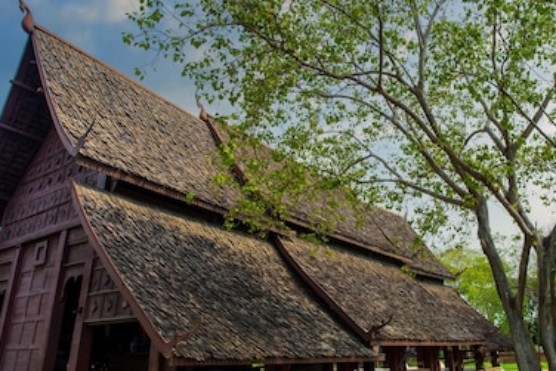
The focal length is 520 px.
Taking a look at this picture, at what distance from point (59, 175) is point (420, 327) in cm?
921

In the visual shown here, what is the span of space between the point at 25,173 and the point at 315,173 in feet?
24.0

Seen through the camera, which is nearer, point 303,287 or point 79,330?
point 79,330

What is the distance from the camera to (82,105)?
36.0 ft

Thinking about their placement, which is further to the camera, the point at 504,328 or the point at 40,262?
the point at 504,328

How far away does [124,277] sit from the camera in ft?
25.9

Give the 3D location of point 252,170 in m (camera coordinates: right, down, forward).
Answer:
(-0.42, -0.25, 8.93)

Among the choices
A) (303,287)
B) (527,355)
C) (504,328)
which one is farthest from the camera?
(504,328)

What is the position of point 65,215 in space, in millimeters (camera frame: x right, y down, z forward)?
(-3966, 566, 10365)

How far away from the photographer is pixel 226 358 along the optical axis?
750cm

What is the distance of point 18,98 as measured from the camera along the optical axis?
12.0 meters

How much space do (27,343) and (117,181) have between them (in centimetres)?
337

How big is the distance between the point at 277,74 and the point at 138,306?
13.9 feet

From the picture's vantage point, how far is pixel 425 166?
960 cm

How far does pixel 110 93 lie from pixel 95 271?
197 inches

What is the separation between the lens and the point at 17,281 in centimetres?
1111

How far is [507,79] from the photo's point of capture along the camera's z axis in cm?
775

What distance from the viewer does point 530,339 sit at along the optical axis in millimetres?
6930

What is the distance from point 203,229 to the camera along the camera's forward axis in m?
11.2

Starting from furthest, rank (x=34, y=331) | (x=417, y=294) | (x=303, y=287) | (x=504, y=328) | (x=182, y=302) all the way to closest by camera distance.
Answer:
(x=504, y=328), (x=417, y=294), (x=303, y=287), (x=34, y=331), (x=182, y=302)

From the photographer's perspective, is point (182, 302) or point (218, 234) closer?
point (182, 302)

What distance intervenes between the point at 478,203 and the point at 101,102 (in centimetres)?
828

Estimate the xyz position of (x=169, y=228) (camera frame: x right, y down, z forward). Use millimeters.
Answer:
(-2038, 824, 10212)
